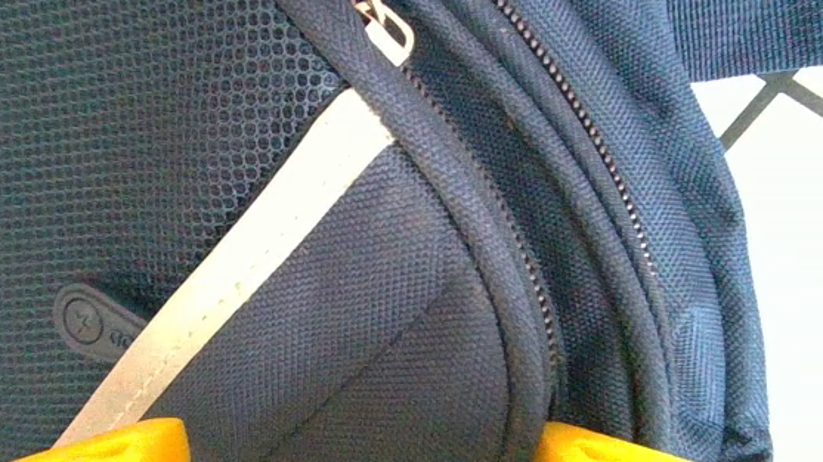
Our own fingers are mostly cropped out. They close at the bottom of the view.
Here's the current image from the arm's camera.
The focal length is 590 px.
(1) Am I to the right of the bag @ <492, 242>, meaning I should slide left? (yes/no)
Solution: no
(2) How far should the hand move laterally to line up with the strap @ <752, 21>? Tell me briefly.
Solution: Maybe 93mm right.
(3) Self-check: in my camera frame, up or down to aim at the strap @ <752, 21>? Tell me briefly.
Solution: Up, in the image.
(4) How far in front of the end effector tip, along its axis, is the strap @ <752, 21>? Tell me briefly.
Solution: 75mm forward.
